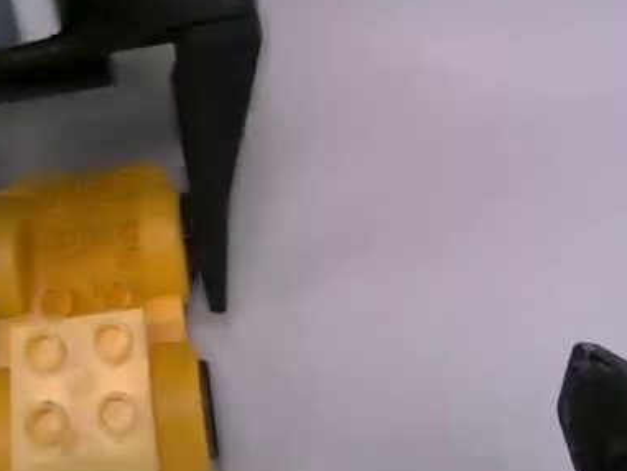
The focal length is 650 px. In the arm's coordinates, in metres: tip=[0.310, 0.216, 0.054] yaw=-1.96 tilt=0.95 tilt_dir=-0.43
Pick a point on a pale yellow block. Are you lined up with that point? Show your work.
Pale yellow block: at (86, 465)
Spot straight below the gripper: (231, 437)
Offset right in the image: about -0.032 m
Offset up in the image: about -0.008 m
Image right, in the arm's axes = (cos(yaw), sin(yaw)) = (cos(-1.96), sin(-1.96)) = (-0.379, -0.925)
Image up, in the arm's axes = (-sin(yaw), cos(yaw)) = (0.925, -0.379)
Move = offset right * image right + offset up * image up = -0.032 * (-0.379, -0.925) + (-0.008) * (0.925, -0.379) = (0.005, 0.033) m
New position = tip + move = (0.310, 0.216) + (0.005, 0.033) = (0.315, 0.249) m
Distance to move = sqrt(0.005^2 + 0.033^2) = 0.033 m
Lined up (within 0.02 m)? 0.033 >= 0.02, so no
